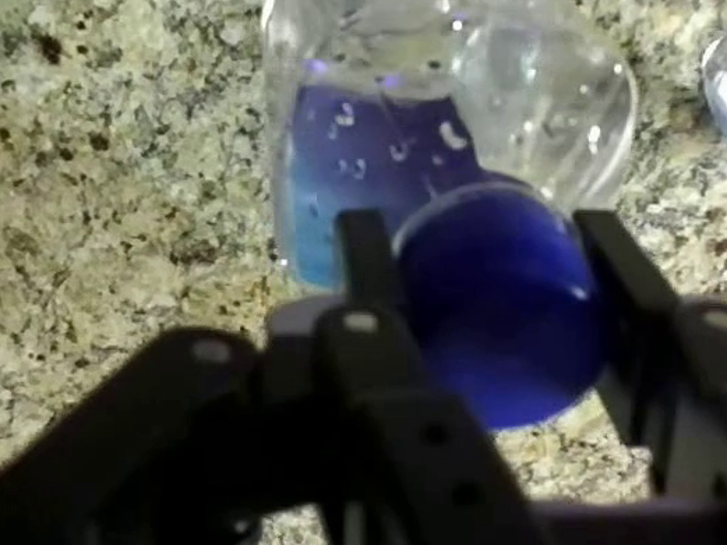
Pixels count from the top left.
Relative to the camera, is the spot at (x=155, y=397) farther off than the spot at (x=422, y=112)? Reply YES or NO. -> NO.
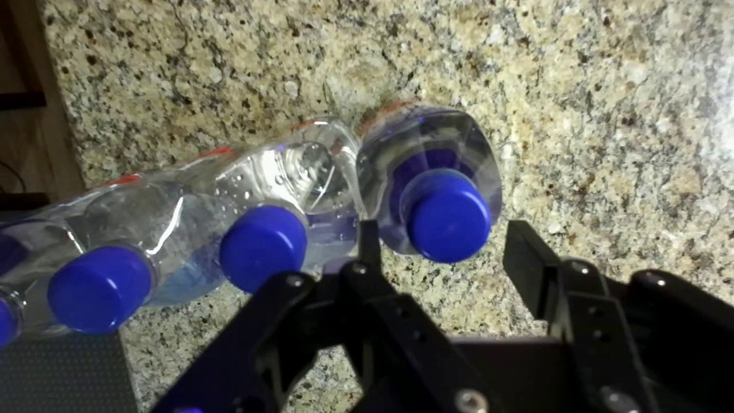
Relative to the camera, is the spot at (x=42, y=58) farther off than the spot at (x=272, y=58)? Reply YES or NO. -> YES.
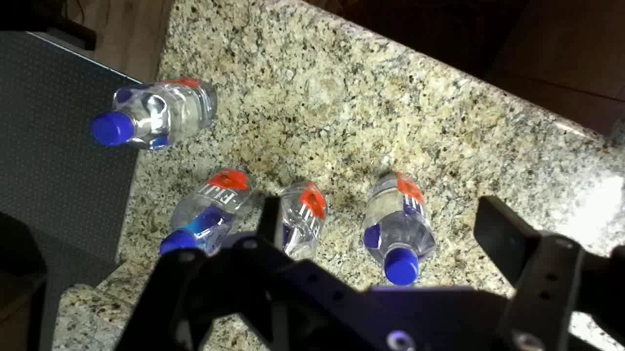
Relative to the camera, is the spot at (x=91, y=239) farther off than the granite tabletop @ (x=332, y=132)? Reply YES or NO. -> YES.
